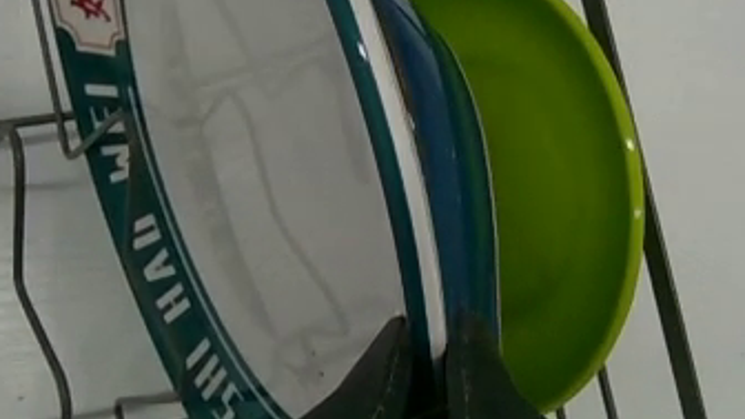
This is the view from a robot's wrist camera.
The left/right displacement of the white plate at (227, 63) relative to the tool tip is 5.2 cm to the left.
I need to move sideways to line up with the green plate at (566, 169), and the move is 3.3 cm to the right.
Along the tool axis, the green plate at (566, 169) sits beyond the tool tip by 9.3 cm.
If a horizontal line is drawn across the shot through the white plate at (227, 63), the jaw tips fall below it.
